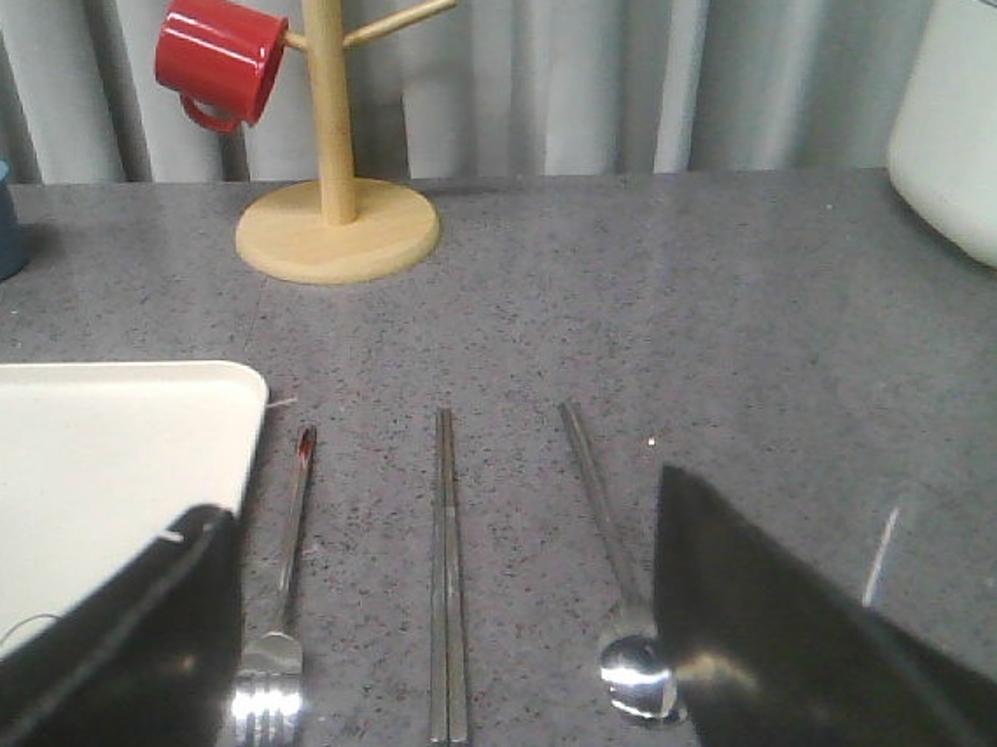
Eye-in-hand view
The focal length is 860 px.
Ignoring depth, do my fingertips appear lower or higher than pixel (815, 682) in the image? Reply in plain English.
The fingertips are higher in the image.

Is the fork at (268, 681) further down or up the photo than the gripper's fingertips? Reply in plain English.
In the photo, the fork at (268, 681) appears further down.

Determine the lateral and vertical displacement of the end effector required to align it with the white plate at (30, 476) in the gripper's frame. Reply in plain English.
The sideways and vertical offset from the gripper's axis to the white plate at (30, 476) is 20.4 centimetres left and 14.8 centimetres down.

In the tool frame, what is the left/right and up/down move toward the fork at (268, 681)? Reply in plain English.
To line the gripper up with the fork at (268, 681) in its own frame, it should move 6.7 centimetres left and 16.9 centimetres down.

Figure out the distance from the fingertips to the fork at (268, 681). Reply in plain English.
The fingertips are 24.3 centimetres from the fork at (268, 681).

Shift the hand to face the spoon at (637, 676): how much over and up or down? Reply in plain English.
The move is 7.3 centimetres right and 17.2 centimetres down.

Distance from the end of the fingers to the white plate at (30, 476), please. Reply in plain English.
I'd put it at 37.2 centimetres.

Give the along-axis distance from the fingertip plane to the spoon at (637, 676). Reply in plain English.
About 16.6 centimetres, forward only.

